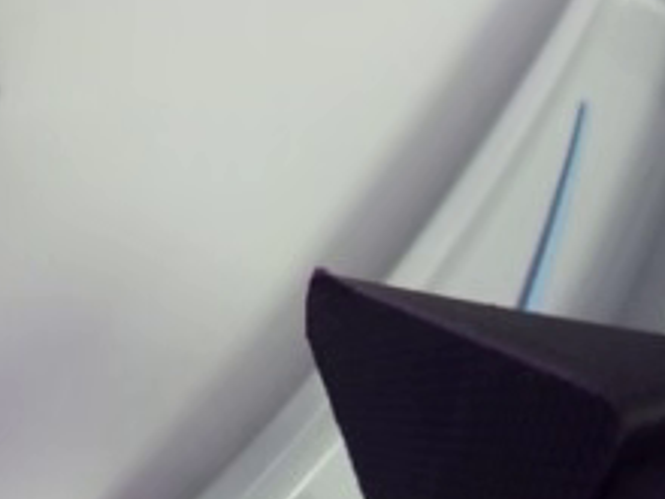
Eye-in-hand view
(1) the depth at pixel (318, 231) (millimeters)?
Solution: 242 millimeters
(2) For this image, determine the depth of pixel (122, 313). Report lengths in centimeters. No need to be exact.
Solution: 22 centimeters
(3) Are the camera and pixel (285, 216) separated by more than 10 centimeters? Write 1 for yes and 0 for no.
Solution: 1
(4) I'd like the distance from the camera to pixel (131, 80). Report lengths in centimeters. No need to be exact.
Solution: 25 centimeters
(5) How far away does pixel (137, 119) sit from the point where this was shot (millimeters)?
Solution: 247 millimeters
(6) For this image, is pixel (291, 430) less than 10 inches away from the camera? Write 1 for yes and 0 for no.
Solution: 1
